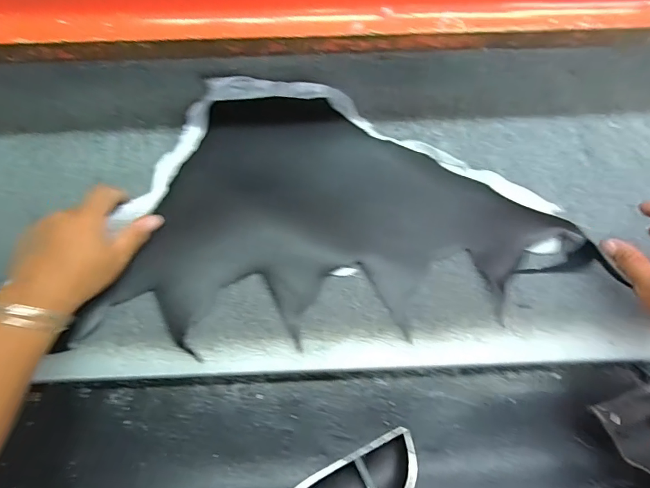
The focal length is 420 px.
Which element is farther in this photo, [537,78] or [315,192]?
[537,78]

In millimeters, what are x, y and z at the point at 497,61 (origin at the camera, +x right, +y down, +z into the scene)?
(215, -227, 527)

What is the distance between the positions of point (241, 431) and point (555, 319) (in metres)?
0.328

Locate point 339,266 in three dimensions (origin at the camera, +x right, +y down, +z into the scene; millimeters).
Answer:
(14, 23, 427)

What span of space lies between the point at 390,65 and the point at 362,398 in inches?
15.11

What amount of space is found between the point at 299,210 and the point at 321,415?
20.8cm

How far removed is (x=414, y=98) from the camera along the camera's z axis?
503mm

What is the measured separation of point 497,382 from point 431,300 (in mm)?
109

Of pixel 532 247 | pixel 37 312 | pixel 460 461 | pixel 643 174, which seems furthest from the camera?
pixel 643 174

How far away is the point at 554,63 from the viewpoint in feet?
1.742

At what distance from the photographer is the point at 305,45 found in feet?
1.217

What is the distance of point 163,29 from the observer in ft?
1.165

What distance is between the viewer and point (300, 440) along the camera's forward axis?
0.399 meters

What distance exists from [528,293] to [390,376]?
0.162m

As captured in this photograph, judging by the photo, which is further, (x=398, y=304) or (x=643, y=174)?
(x=643, y=174)

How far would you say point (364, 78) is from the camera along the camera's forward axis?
19.80 inches

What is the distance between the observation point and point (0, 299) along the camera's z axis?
332 millimetres

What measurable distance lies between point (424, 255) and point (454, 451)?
7.41 inches

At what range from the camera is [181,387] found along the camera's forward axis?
40.6cm

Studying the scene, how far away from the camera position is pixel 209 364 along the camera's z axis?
390 millimetres

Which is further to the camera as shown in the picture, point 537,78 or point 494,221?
point 537,78

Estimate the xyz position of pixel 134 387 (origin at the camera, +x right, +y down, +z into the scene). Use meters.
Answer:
(-0.189, 0.141, 0.410)

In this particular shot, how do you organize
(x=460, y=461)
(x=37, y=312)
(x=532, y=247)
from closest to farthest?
1. (x=37, y=312)
2. (x=460, y=461)
3. (x=532, y=247)
